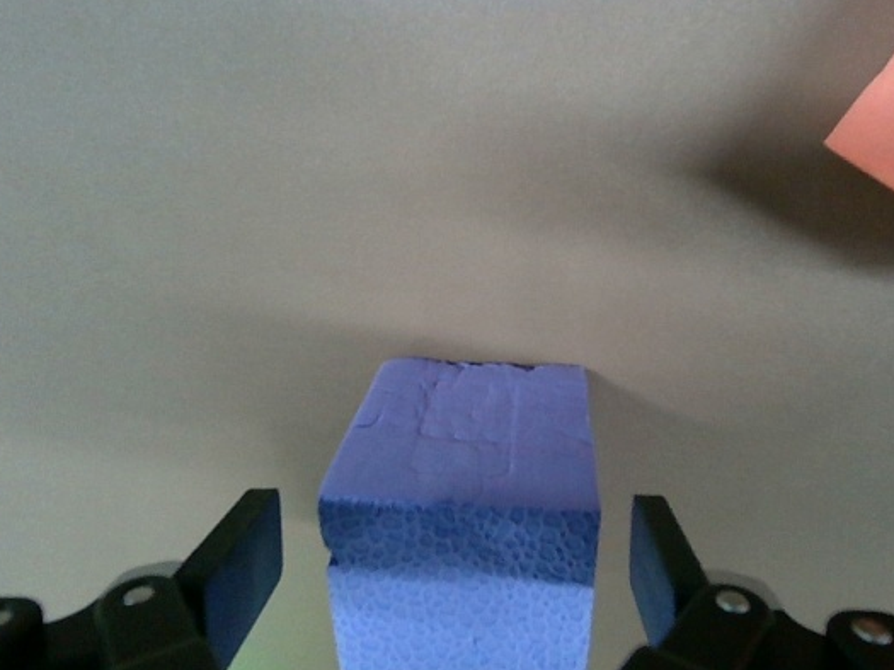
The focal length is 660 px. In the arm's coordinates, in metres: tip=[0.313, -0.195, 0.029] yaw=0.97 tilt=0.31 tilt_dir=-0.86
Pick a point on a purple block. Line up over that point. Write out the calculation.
Purple block: at (457, 548)
Spot straight below the gripper: (456, 533)
Offset right in the picture: about 0.004 m
Offset up in the picture: about 0.015 m, ignoring height (the point only appears below the landing spot because of the viewpoint)
Picture right, in the arm's axes = (cos(yaw), sin(yaw)) = (cos(0.97), sin(0.97)) = (0.565, 0.825)
Picture up, in the arm's axes = (-sin(yaw), cos(yaw)) = (-0.825, 0.565)
Move = offset right * picture right + offset up * picture up = 0.004 * (0.565, 0.825) + 0.015 * (-0.825, 0.565) = (-0.010, 0.012) m
Goal = tip + move = (0.313, -0.195) + (-0.010, 0.012) = (0.303, -0.183) m
Distance to move = sqrt((-0.010)^2 + 0.012^2) = 0.016 m
Lined up before the move (within 0.02 m)? 0.016 < 0.02, so yes
